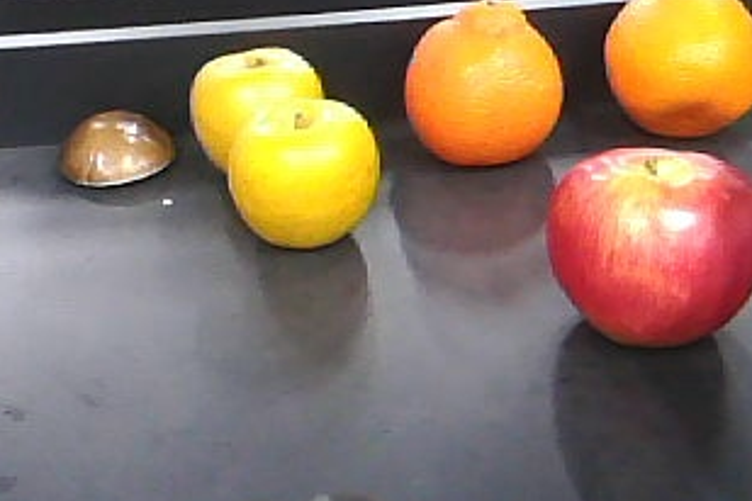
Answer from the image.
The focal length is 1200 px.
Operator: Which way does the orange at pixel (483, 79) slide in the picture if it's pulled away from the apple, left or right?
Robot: left
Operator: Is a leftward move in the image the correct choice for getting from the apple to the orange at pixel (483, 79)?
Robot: yes
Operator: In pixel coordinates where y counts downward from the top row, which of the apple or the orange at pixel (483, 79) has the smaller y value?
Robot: the orange
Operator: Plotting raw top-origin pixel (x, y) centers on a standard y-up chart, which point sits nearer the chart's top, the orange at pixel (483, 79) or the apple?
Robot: the apple
